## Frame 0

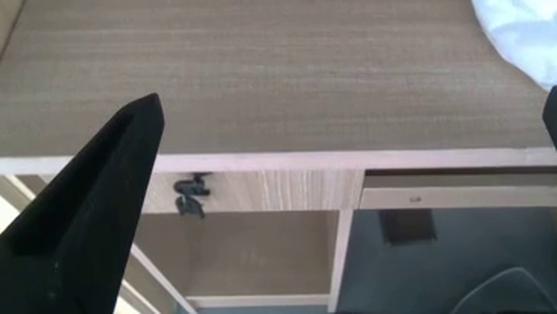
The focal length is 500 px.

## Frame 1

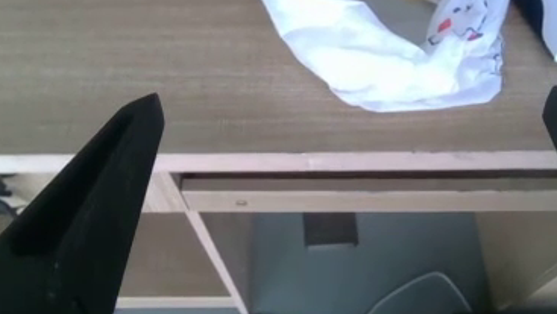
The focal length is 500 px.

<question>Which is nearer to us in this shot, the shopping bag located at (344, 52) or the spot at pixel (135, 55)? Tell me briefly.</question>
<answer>The shopping bag located at (344, 52) is nearer.</answer>
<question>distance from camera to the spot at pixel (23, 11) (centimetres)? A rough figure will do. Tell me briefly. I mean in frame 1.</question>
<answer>Around 46 cm.</answer>
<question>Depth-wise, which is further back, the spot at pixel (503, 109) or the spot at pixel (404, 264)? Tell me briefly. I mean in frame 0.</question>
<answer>The spot at pixel (404, 264), I'd say.</answer>
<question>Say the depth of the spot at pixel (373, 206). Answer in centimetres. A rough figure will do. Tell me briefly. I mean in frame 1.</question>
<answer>That's 49 cm.</answer>
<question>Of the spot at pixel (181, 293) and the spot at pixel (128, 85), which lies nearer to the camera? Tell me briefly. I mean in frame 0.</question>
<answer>The spot at pixel (128, 85).</answer>
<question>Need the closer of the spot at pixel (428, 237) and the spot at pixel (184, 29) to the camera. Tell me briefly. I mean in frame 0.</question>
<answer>The spot at pixel (184, 29), by the look of it.</answer>
